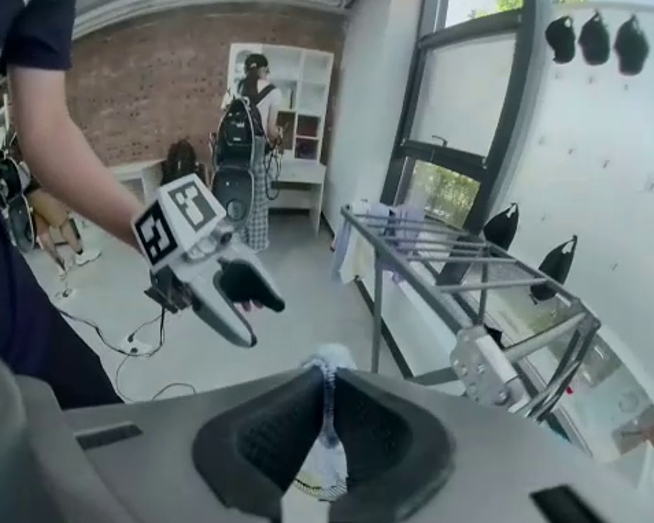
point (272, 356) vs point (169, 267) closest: point (169, 267)
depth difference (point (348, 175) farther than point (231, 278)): 59.4 in
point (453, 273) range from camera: 40.5 in
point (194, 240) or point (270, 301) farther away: point (270, 301)
